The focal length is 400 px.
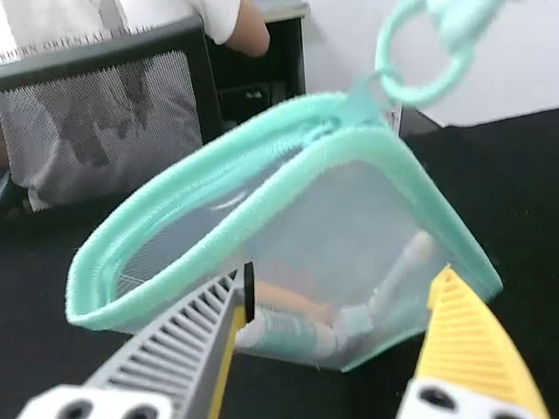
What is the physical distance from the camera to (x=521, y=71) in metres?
0.951

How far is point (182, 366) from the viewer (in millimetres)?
91

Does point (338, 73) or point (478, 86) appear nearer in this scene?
point (478, 86)

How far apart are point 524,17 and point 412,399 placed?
1.102 meters

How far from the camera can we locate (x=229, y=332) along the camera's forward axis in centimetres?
11.3

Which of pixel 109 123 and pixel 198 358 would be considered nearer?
pixel 198 358

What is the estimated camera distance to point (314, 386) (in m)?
0.281

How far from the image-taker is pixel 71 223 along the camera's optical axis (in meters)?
0.465

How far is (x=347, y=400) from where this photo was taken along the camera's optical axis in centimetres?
27.1

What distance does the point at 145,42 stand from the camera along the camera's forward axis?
49.3 centimetres

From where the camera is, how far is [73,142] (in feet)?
1.803

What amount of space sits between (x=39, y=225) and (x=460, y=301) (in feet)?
1.582

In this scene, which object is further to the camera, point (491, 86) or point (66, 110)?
point (491, 86)

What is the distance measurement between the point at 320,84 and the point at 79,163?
4.963 ft

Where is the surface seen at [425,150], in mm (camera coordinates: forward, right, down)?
(504, 197, -69)

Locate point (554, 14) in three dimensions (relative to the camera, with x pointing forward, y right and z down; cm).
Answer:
(82.3, 59.6, -40.0)

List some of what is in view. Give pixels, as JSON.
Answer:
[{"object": "pale pen", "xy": [399, 273]}, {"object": "mesh-backed chair", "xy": [105, 113]}, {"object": "grey tube", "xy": [288, 336]}]

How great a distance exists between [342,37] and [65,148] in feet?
4.796
